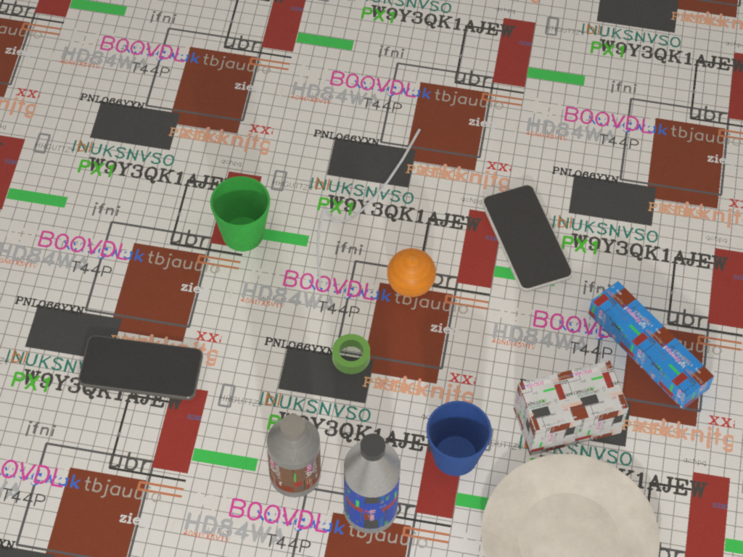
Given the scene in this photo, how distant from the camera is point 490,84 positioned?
8.704 ft

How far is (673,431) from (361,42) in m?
0.744

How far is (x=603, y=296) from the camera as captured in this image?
2.433 meters

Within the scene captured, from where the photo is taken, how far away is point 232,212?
251.5 centimetres

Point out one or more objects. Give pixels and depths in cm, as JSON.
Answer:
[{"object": "box", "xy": [651, 344], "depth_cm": 239.8}, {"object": "cup", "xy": [458, 436], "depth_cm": 236.5}]

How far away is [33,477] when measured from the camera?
233.2 centimetres

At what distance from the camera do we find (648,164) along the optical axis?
2587 mm

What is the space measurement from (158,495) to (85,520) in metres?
0.095

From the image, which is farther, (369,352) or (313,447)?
(369,352)

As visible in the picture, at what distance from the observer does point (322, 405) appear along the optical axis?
94.08 inches

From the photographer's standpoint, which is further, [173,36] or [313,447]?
[173,36]

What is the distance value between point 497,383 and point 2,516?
2.151ft

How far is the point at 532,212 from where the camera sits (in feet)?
8.315

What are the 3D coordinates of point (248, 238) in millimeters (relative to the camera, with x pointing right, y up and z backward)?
(-165, 53, -2469)

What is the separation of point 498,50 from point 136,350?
2.318 ft

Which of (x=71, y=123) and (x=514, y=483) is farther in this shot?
(x=71, y=123)

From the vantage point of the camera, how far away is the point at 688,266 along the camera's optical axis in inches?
98.57

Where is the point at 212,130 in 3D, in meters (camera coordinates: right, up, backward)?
(-0.224, 0.210, -2.605)
